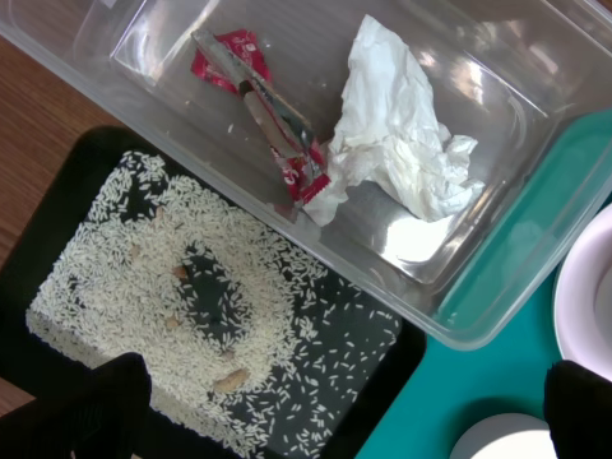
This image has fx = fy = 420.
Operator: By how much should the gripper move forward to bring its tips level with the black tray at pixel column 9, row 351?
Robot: 168 millimeters.
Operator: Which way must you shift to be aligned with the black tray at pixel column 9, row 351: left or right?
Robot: Left.
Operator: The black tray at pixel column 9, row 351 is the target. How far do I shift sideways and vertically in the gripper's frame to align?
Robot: 259 millimeters to the left, 148 millimeters down.
